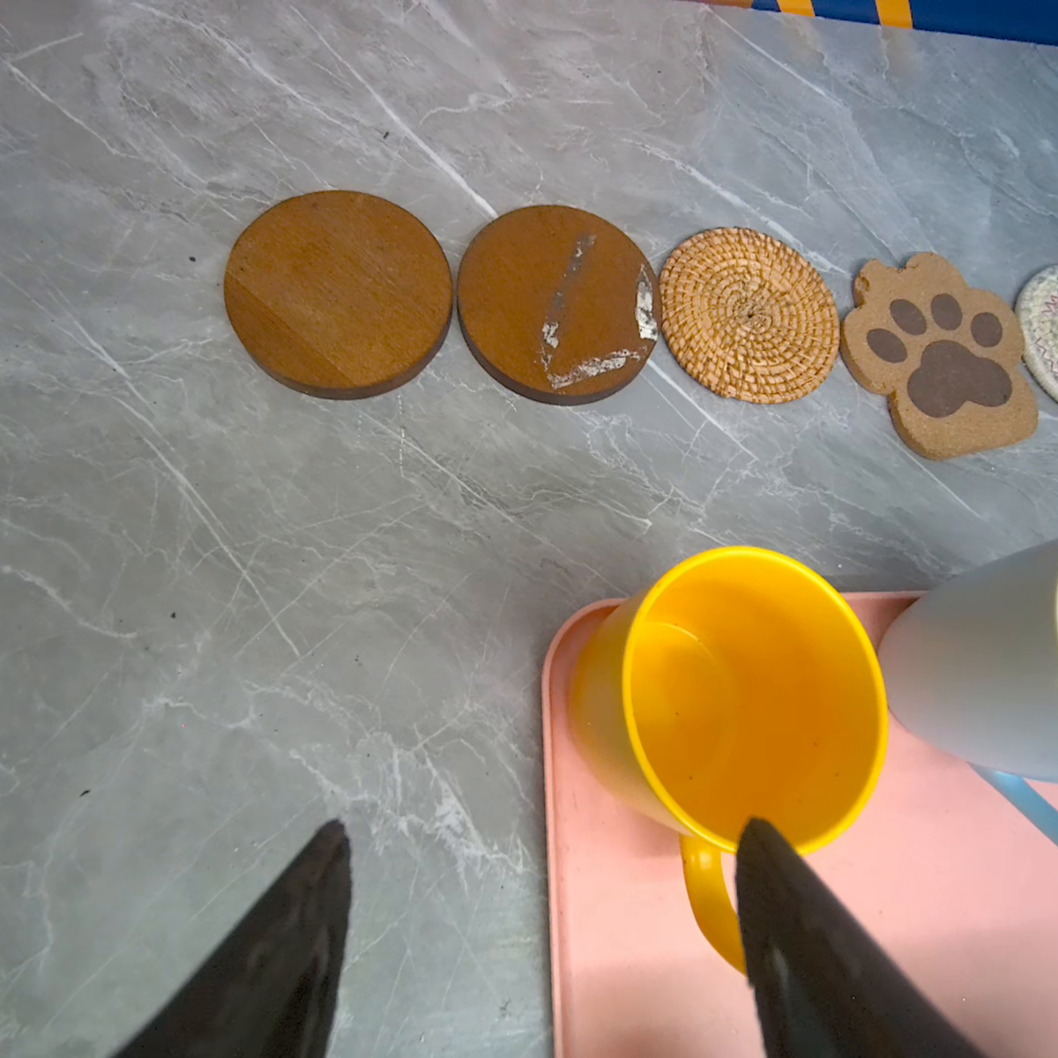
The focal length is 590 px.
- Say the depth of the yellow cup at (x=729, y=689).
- 257 mm
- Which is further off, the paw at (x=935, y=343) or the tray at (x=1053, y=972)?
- the paw
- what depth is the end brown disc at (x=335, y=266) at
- 298 mm
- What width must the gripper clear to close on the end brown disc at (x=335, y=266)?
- 108 mm
